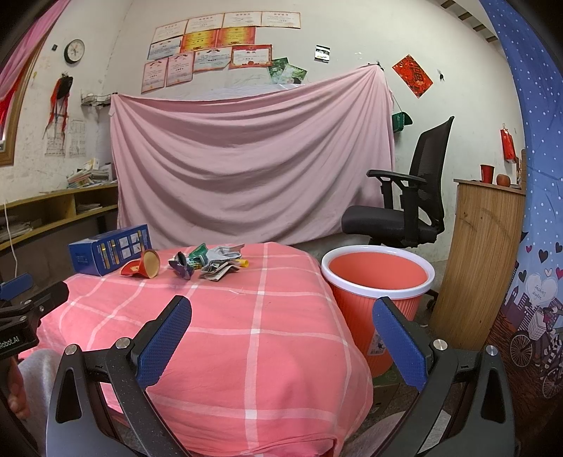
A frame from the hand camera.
Question: Is the spot at column 287, row 330 more than 9 cm from where the picture was taken? Return a boolean.
Answer: True

Question: Does the camera see the spot at column 430, row 188 from a shorter distance than the spot at column 352, row 127? Return a boolean.
Answer: True

Question: For this image, determine the depth of the spot at column 256, row 206.
Answer: 122.8 cm

